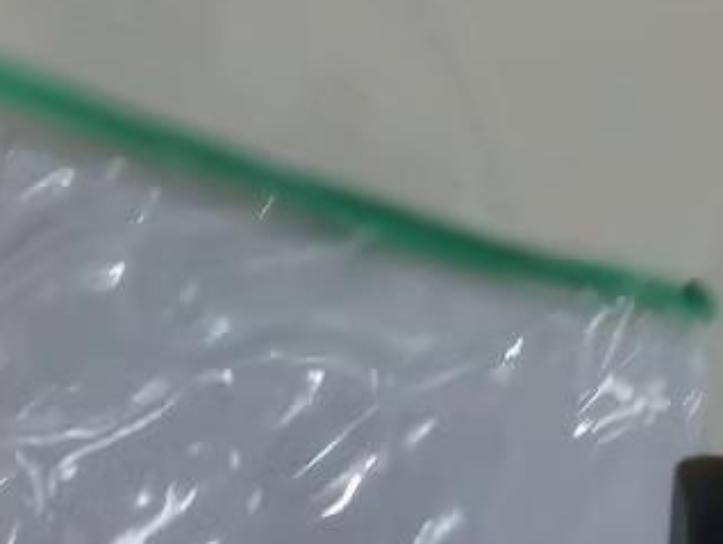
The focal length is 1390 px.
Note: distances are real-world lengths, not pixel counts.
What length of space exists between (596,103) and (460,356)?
12.2cm

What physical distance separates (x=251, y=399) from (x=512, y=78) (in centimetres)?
16.0

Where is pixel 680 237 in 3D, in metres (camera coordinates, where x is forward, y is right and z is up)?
(0.542, 0.126, 0.013)

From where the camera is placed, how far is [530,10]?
503 mm

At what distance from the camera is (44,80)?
377 millimetres

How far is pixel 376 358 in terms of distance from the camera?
0.440m

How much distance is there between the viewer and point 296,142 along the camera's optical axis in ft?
1.410

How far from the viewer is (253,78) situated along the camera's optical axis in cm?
42.3

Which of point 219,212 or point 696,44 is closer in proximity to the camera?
point 219,212

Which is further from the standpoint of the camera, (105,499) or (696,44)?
(696,44)

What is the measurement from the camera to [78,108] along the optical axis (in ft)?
1.242

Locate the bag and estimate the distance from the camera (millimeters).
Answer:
[273, 474], 411 millimeters

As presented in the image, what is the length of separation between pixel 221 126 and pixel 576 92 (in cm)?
15.8

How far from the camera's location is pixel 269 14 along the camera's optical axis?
1.409 feet

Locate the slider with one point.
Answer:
(696, 299)

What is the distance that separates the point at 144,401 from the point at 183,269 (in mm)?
39

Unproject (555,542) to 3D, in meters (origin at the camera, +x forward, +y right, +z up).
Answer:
(0.477, 0.067, -0.093)

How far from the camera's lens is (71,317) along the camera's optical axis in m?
0.375
